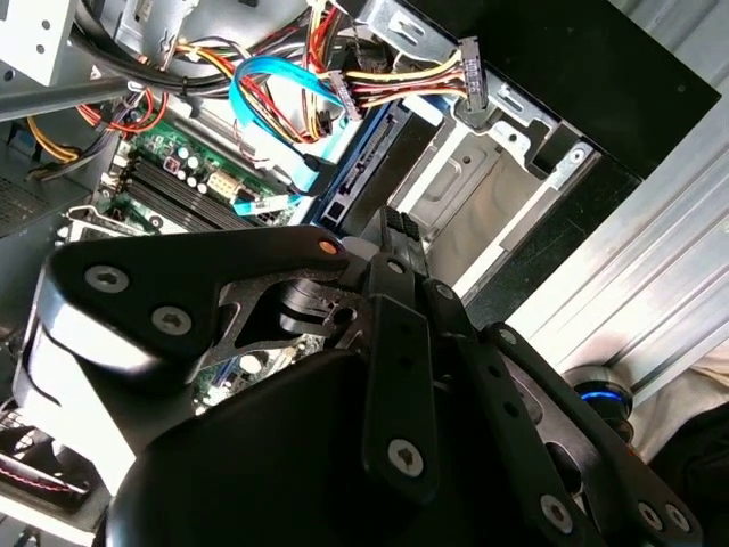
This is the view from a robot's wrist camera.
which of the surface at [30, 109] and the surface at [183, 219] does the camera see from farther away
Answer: the surface at [183, 219]
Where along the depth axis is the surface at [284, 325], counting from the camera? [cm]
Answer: around 10.9 centimetres
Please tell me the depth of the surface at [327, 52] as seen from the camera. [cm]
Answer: around 18.2 centimetres
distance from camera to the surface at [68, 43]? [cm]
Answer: around 23.3 centimetres
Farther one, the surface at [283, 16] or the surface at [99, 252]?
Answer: the surface at [283, 16]
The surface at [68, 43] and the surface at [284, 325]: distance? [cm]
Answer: around 22.6 centimetres
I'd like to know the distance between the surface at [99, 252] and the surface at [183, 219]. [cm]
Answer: around 30.2 centimetres
